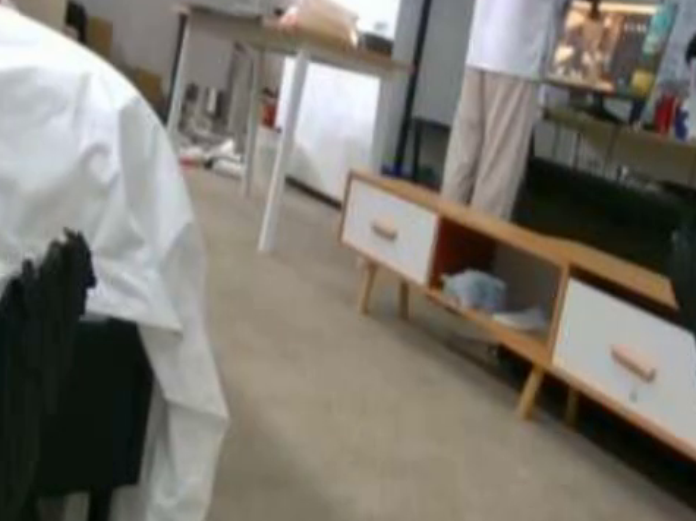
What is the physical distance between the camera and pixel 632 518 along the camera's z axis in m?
1.646

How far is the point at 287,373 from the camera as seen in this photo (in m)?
1.885

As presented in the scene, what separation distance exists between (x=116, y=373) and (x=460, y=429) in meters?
1.247

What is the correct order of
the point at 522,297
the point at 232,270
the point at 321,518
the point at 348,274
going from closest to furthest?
1. the point at 321,518
2. the point at 522,297
3. the point at 232,270
4. the point at 348,274

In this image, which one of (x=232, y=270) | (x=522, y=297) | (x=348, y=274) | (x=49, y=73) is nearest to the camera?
(x=49, y=73)

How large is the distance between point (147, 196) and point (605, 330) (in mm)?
1416

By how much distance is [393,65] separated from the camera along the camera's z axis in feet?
10.738

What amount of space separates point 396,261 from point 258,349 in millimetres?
626

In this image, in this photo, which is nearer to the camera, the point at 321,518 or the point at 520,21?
the point at 321,518

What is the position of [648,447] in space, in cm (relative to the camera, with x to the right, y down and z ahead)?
(88.3, 41.3, 213.1)

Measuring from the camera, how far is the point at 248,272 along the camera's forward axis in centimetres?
268.9

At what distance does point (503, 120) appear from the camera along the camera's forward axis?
293.1 centimetres

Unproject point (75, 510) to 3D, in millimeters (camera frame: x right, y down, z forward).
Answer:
(-329, 226, 847)

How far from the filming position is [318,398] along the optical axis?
70.02 inches

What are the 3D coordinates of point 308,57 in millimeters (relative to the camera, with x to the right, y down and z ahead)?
(-178, -669, 3127)

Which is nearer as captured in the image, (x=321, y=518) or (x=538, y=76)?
(x=321, y=518)

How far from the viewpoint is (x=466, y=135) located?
3.056 metres

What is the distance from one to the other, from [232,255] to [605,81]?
6.145ft

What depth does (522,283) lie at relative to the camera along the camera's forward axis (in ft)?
7.410

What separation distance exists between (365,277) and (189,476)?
1796 mm

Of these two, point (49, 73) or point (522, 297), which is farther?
point (522, 297)

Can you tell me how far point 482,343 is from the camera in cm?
268.4

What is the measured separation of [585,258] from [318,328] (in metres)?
0.826
